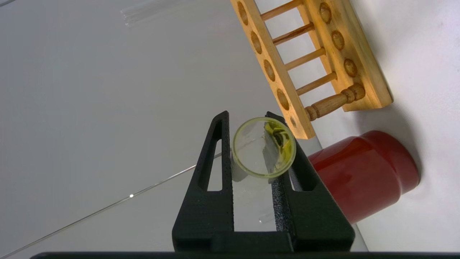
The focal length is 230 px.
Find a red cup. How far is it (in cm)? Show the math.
Location: (364, 166)
Edges: (350, 137), (384, 207)
Size in pixels = √((384 − 350)² + (207 − 137)²) = 78 px
Physical size ≈ 7.5 cm
Depth = focal length × physical size / size in pixels = 230 × 7.5 / 78 = 22.1 cm
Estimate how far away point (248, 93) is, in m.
0.42
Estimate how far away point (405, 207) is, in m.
0.27
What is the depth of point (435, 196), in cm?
21.6
